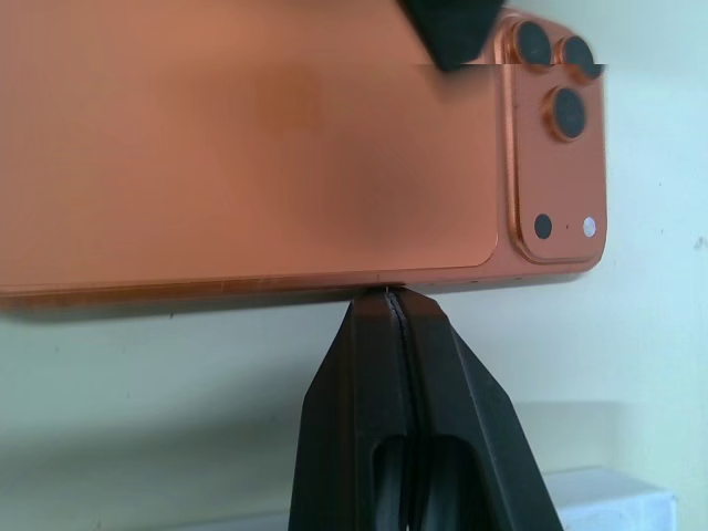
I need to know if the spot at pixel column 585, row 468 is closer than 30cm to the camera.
yes
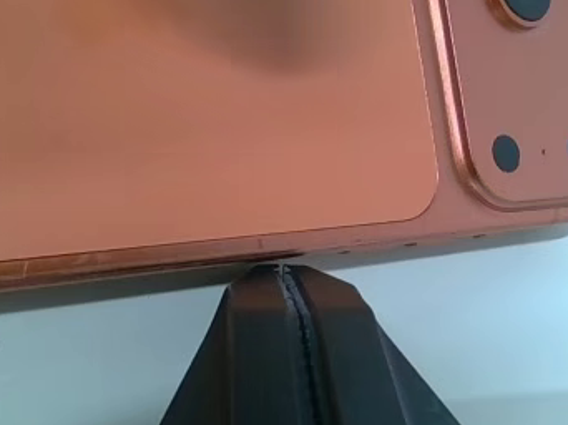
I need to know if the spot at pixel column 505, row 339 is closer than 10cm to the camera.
no
